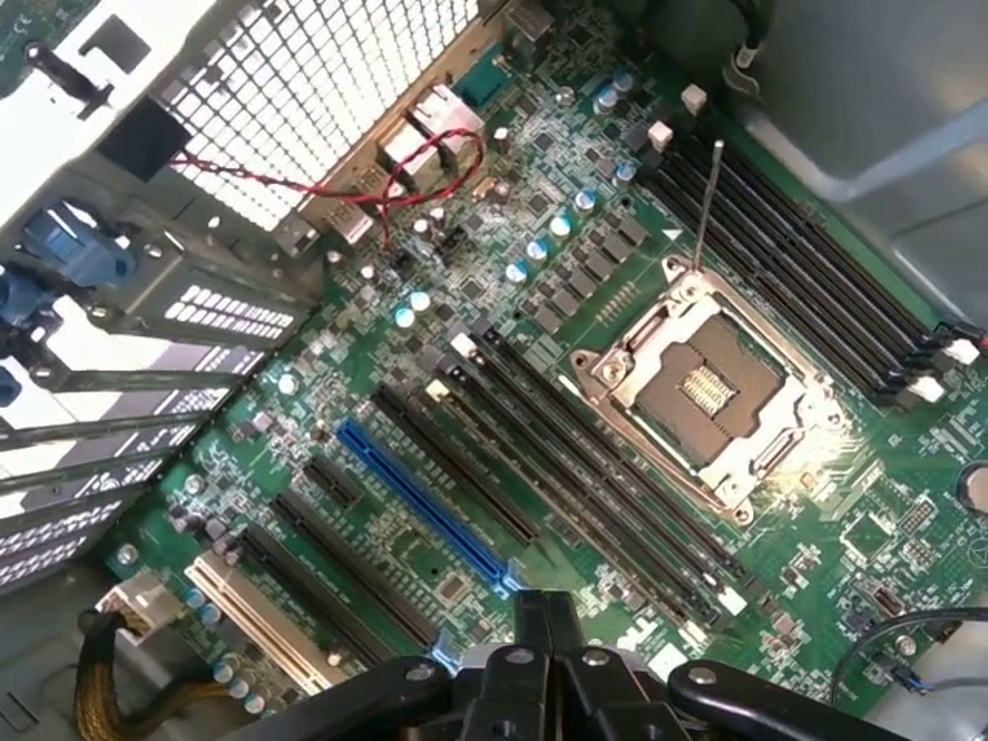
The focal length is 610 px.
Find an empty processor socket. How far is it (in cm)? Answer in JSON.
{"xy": [713, 385], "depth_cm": 25.7}
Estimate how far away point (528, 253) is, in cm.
25.1
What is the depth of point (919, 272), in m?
0.247
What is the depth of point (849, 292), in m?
0.253
